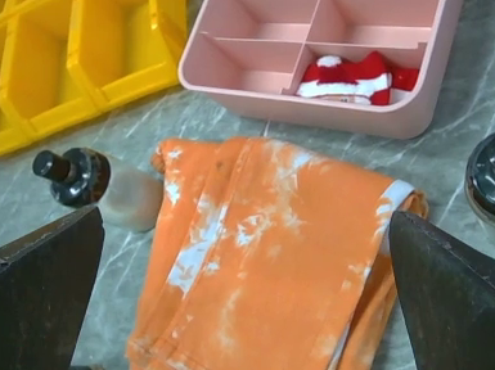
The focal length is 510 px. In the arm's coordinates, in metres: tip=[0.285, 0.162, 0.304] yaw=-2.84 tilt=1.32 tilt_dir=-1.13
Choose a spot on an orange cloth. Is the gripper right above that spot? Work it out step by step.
Orange cloth: pixel (266, 302)
Where the gripper would land: (440, 319)
Error right in the picture ≈ -0.131 m
Error up in the picture ≈ 0.018 m
Picture right, in the arm's axes = (cos(yaw), sin(yaw)) = (cos(-2.84), sin(-2.84)) = (-0.955, -0.297)
Picture up, in the arm's axes = (-sin(yaw), cos(yaw)) = (0.297, -0.955)
Move = error right × picture right + error up × picture up = -0.131 × (-0.955, -0.297) + 0.018 × (0.297, -0.955) = (0.130, 0.022) m
Target = tip + move = (0.285, 0.162) + (0.130, 0.022) = (0.415, 0.184) m
Length of the move = √(0.130² + 0.022²) = 0.132 m
Lined up (within 0.02 m)? 0.132 ≥ 0.02, so no
